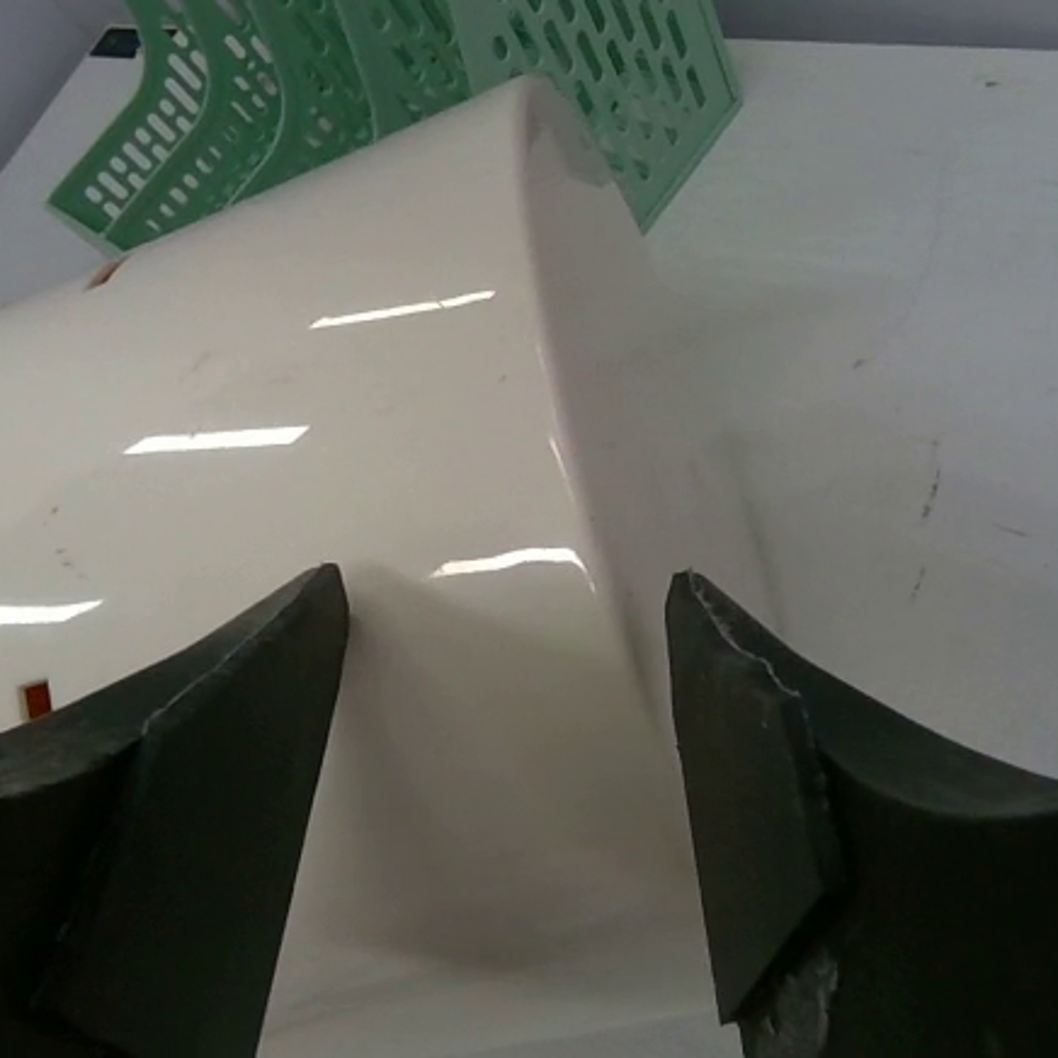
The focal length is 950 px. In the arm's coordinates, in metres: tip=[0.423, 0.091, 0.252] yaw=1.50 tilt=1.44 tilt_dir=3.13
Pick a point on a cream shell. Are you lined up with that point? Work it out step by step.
Cream shell: at (377, 452)
Where the gripper would land if lowered vertically: (506, 595)
Gap right in the image ~ -0.013 m
Gap up in the image ~ 0.019 m
Image right, in the arm's axes = (cos(yaw), sin(yaw)) = (cos(1.50), sin(1.50)) = (0.071, 0.997)
Image up, in the arm's axes = (-sin(yaw), cos(yaw)) = (-0.997, 0.071)
Move = gap right * image right + gap up * image up = -0.013 * (0.071, 0.997) + 0.019 * (-0.997, 0.071) = (-0.020, -0.012) m
Goal = tip + move = (0.423, 0.091) + (-0.020, -0.012) = (0.403, 0.079) m
Length of the move = sqrt((-0.020)**2 + (-0.012)**2) = 0.023 m
Lined up (within 0.02 m)? 0.023 >= 0.02, so no
